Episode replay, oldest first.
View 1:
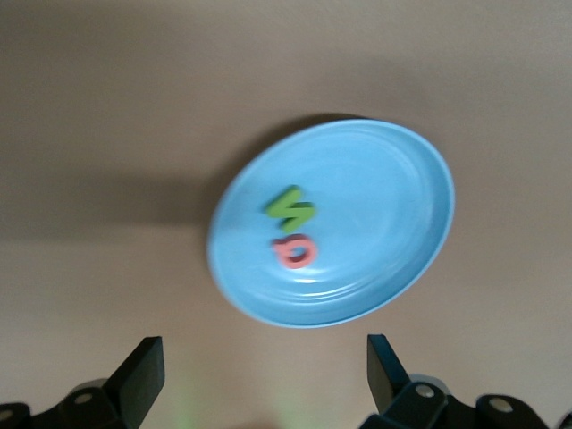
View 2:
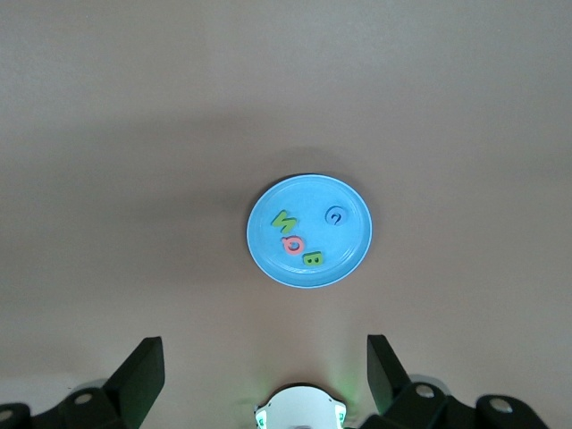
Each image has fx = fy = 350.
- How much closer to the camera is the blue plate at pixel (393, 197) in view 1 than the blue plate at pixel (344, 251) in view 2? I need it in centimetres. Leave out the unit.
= 29.4
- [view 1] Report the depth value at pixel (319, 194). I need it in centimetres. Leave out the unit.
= 27.1
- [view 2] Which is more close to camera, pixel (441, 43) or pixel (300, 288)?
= pixel (441, 43)
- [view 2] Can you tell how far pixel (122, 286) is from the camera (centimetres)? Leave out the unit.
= 60.2
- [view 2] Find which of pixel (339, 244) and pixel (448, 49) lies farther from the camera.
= pixel (339, 244)
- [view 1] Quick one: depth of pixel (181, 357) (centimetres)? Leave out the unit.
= 34.0
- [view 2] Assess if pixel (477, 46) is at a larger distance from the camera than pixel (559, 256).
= no
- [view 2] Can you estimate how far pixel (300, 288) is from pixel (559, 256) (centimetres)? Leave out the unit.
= 46.2
